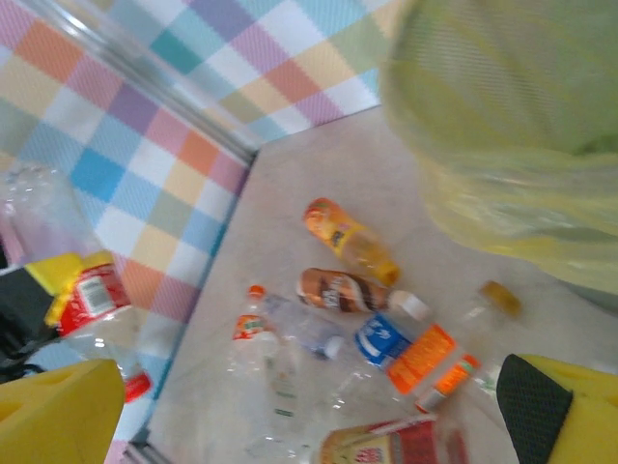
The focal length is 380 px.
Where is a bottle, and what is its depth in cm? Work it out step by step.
Position in the image: (352, 242)
Opposite edges: (338, 258), (366, 228)
Span in pixels = √((366 - 338)² + (258 - 228)²) = 41 px
Real span ≈ 5.8 cm
Depth = focal length × real span / span in pixels = 380 × 5.8 / 41 = 53.8 cm
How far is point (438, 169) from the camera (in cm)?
18.7
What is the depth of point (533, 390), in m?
0.08
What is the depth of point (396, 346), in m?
0.42
